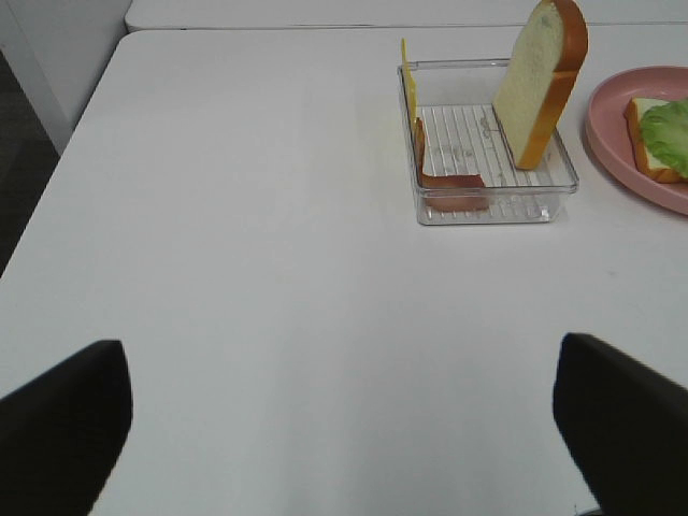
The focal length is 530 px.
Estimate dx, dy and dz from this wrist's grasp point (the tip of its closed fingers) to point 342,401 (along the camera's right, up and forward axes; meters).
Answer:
(0.000, -0.083, 0.242)

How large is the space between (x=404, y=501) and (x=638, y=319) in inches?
8.87

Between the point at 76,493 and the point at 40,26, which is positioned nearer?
the point at 76,493

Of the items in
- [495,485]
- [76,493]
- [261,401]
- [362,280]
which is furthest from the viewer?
[362,280]

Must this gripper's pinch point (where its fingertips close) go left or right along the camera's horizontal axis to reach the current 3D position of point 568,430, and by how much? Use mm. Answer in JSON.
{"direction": "right", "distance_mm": 49}

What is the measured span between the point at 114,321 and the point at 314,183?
0.690ft

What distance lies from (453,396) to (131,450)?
0.21 metres

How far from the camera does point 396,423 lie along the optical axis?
1.160ft

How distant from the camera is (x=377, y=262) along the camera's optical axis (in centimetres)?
44.2

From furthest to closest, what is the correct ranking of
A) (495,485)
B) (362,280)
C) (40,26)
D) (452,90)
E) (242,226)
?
(452,90)
(40,26)
(242,226)
(362,280)
(495,485)

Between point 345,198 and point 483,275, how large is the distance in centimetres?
14.3

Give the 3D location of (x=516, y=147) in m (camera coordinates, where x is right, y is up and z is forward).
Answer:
(0.167, 0.083, 0.509)

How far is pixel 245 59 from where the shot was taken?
2.094ft

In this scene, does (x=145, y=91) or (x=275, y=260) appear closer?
(x=275, y=260)

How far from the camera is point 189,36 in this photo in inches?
26.48

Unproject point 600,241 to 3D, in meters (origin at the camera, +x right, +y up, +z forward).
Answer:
(0.221, -0.006, 0.456)

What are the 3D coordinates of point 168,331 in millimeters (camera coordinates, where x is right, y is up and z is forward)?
(-130, -73, 399)

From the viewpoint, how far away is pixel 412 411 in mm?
359

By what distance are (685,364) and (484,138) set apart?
0.27 meters

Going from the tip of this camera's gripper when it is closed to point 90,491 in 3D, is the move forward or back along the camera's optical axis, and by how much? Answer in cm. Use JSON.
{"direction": "back", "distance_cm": 1.8}

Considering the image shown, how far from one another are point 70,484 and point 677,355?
0.41 meters

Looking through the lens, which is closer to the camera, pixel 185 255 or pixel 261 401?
pixel 261 401

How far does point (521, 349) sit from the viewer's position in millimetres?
389

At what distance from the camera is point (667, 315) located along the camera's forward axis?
0.41 metres

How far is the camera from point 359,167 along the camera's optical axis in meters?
0.52

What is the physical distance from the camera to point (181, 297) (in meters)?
0.42

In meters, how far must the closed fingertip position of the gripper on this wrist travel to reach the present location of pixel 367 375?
0.26
